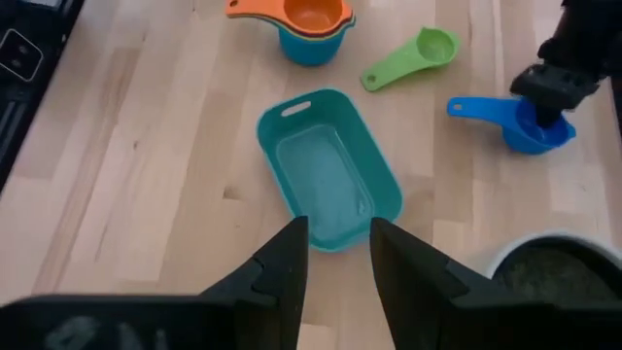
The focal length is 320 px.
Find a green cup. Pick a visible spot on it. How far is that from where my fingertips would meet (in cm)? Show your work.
Where the fingertips would meet: pixel (342, 228), depth: about 10.9 cm
Green cup: pixel (413, 56), depth: about 38.7 cm
Forward = object depth - fingertip depth = 38.7 - 10.9 = 27.8 cm
Right of the fingertips: about 11.6 cm
Down from the fingertips: about -16.5 cm
Distance = sqrt(forward^2 + right^2 + down^2) = sqrt(27.8^2 + 11.6^2 + (-16.5)^2) = 34.3 cm
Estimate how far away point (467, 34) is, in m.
0.425
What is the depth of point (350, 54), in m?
0.405
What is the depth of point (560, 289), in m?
0.227
